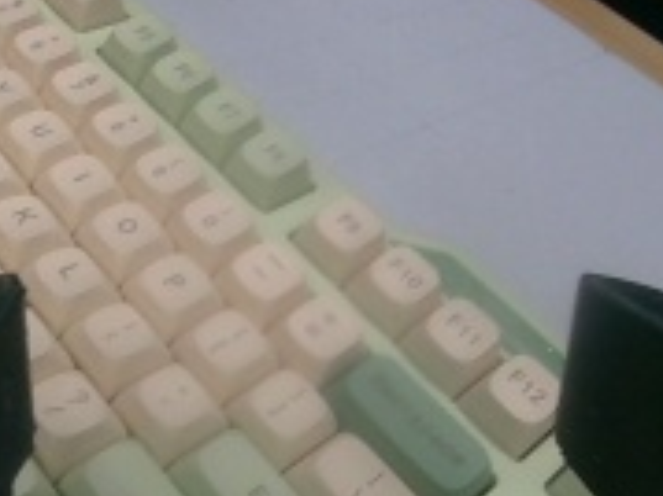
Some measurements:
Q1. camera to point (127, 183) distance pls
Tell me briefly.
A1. It's roughly 19.7 centimeters from the lens.

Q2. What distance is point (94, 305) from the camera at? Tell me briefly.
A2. 16.8 centimeters.

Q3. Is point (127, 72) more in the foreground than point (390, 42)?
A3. Yep.

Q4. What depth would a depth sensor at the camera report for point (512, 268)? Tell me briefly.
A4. Close to 27.6 centimeters.

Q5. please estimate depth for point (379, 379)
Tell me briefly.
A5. Roughly 17.3 centimeters from the viewpoint.

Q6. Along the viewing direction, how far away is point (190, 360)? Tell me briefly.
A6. 16.9 centimeters from the camera.

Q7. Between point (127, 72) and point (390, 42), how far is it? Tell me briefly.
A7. approx 15.9 centimeters

